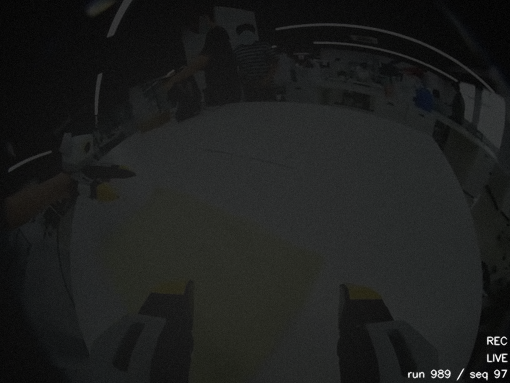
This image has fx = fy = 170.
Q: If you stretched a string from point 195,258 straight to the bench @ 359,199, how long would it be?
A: about 10.5 in
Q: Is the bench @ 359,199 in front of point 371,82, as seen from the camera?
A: yes
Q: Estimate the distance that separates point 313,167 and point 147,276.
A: about 14.3 in
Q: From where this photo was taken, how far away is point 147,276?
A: about 7.6 in
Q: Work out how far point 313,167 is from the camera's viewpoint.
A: about 13.0 in
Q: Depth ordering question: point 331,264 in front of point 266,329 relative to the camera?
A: no
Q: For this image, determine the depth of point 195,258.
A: about 8.2 in
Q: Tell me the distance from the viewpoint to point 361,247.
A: about 7.6 in
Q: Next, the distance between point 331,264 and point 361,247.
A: about 2.0 in
